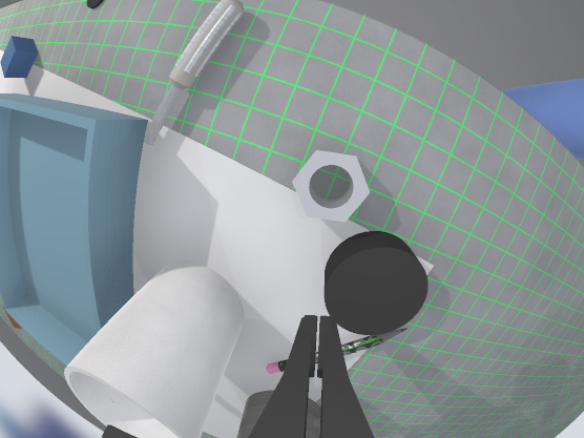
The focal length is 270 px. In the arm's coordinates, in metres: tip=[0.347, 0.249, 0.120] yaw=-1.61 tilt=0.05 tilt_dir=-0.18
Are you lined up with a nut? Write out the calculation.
Nut: pixel (336, 205)
Spot straight below the gripper: (320, 276)
Gap right in the picture ≈ 0.006 m
Gap up in the picture ≈ 0.047 m
Picture right, in the arm's axes = (cos(yaw), sin(yaw)) = (cos(-1.61), sin(-1.61)) = (-0.039, -0.999)
Picture up, in the arm's axes = (-sin(yaw), cos(yaw)) = (0.999, -0.039)
Move = gap right * picture right + gap up * picture up = 0.006 * (-0.039, -0.999) + 0.047 * (0.999, -0.039) = (0.047, -0.008) m
Goal = tip + move = (0.347, 0.249) + (0.047, -0.008) = (0.394, 0.241) m
Distance to move = sqrt(0.047^2 + (-0.008)^2) = 0.048 m
Lined up (within 0.02 m)? 0.048 >= 0.02, so no
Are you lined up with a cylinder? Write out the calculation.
Cylinder: pixel (374, 284)
Spot straight below the gripper: (320, 276)
Gap right in the picture ≈ 0.028 m
Gap up in the picture ≈ 0.010 m (measured parallel to the ground, though from here the point appears below the landing spot)
Picture right, in the arm's axes = (cos(yaw), sin(yaw)) = (cos(-1.61), sin(-1.61)) = (-0.039, -0.999)
Picture up, in the arm's axes = (-sin(yaw), cos(yaw)) = (0.999, -0.039)
Move = gap right * picture right + gap up * picture up = 0.028 * (-0.039, -0.999) + 0.010 * (0.999, -0.039) = (0.009, -0.028) m
Goal = tip + move = (0.347, 0.249) + (0.009, -0.028) = (0.356, 0.221) m
Distance to move = sqrt(0.009^2 + (-0.028)^2) = 0.029 m
Lined up (within 0.02 m)? 0.029 >= 0.02, so no
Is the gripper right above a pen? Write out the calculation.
Pen: pixel (347, 349)
Spot straight below the gripper: (320, 276)
Gap right in the picture ≈ 0.020 m
Gap up in the picture ≈ -0.053 m
Picture right, in the arm's axes = (cos(yaw), sin(yaw)) = (cos(-1.61), sin(-1.61)) = (-0.039, -0.999)
Picture up, in the arm's axes = (-sin(yaw), cos(yaw)) = (0.999, -0.039)
Move = gap right * picture right + gap up * picture up = 0.020 * (-0.039, -0.999) + (-0.053) * (0.999, -0.039) = (-0.054, -0.018) m
Goal = tip + move = (0.347, 0.249) + (-0.054, -0.018) = (0.293, 0.231) m
Distance to move = sqrt((-0.054)^2 + (-0.018)^2) = 0.057 m
Lined up (within 0.02 m)? 0.057 >= 0.02, so no
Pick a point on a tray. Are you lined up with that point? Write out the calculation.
Tray: pixel (60, 214)
Spot straight below the gripper: (320, 276)
Gap right in the picture ≈ -0.215 m
Gap up in the picture ≈ 0.032 m
Picture right, in the arm's axes = (cos(yaw), sin(yaw)) = (cos(-1.61), sin(-1.61)) = (-0.039, -0.999)
Picture up, in the arm's axes = (-sin(yaw), cos(yaw)) = (0.999, -0.039)
Move = gap right * picture right + gap up * picture up = -0.215 * (-0.039, -0.999) + 0.032 * (0.999, -0.039) = (0.040, 0.214) m
Goal = tip + move = (0.347, 0.249) + (0.040, 0.214) = (0.387, 0.463) m
Distance to move = sqrt(0.040^2 + 0.214^2) = 0.218 m
Lined up (within 0.02 m)? 0.218 >= 0.02, so no
